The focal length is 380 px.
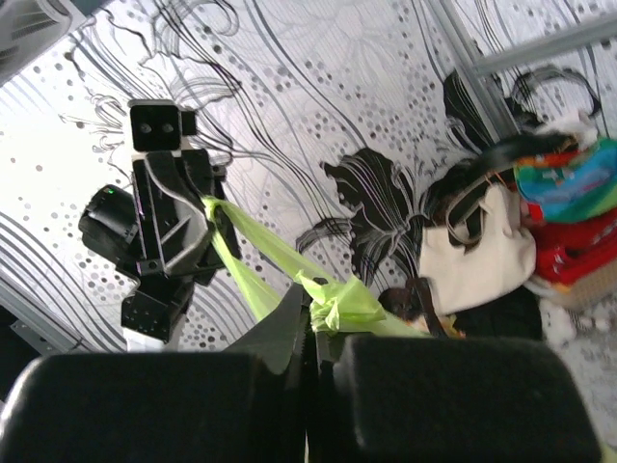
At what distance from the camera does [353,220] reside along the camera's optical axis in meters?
0.887

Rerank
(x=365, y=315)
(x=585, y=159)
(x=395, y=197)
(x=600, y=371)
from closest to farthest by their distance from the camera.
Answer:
1. (x=365, y=315)
2. (x=600, y=371)
3. (x=585, y=159)
4. (x=395, y=197)

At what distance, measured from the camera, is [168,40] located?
69.8 cm

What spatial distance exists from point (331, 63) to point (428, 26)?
0.797 ft

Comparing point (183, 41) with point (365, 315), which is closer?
point (365, 315)

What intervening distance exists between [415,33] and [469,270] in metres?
0.530

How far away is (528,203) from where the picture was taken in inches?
27.57

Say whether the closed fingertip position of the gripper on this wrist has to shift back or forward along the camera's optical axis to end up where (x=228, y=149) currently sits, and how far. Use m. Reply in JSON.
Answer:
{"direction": "forward", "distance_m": 0.623}

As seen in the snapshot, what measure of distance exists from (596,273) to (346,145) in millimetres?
526

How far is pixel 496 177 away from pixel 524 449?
2.733ft

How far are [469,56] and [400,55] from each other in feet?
0.513

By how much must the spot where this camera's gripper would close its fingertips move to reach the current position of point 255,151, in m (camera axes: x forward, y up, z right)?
(0.639, 0.197, -0.114)

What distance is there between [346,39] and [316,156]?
0.825 ft

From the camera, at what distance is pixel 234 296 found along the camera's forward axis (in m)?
0.850

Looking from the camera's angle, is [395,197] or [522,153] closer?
[522,153]

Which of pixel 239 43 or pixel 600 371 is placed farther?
pixel 239 43

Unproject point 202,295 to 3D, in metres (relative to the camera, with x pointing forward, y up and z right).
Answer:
(0.831, -0.130, -0.238)

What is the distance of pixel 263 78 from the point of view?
2.488ft

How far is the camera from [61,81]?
668 mm

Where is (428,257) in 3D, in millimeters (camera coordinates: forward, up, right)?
(884, -47, 280)

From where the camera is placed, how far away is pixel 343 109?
81.8cm

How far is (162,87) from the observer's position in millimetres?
714

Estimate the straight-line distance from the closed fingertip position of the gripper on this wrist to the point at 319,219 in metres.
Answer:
0.716

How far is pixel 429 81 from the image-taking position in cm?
85.5

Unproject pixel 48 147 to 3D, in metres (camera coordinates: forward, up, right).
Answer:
(0.685, 0.166, -0.484)

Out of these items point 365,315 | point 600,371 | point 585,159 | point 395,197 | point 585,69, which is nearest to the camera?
point 365,315

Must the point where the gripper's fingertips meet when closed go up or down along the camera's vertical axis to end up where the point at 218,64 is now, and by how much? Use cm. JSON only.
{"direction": "up", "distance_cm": 35.7}
